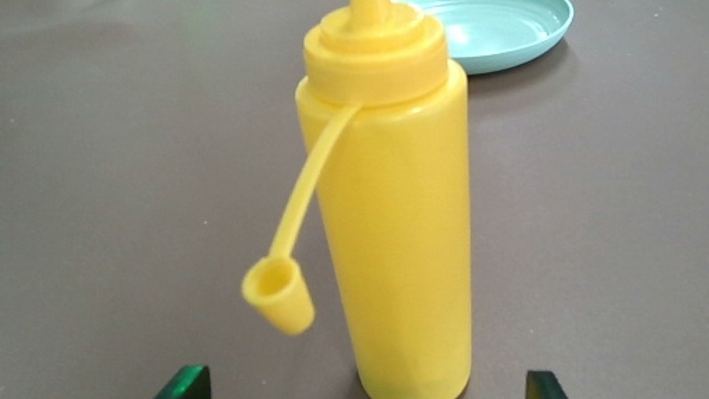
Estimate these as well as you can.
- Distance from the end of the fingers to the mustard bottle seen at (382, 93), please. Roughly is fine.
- Around 0.09 m to the mustard bottle seen at (382, 93).
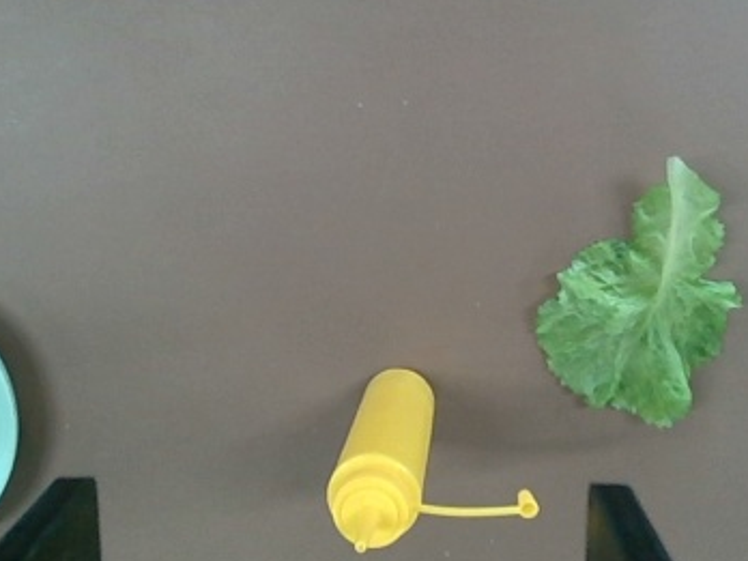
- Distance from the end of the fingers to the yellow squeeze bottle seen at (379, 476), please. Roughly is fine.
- Around 0.26 m to the yellow squeeze bottle seen at (379, 476).
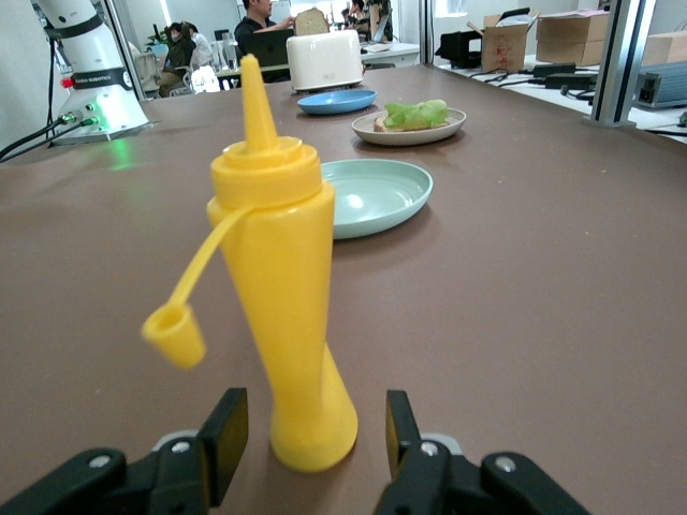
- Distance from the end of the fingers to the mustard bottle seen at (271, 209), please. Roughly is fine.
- Around 0.08 m to the mustard bottle seen at (271, 209).
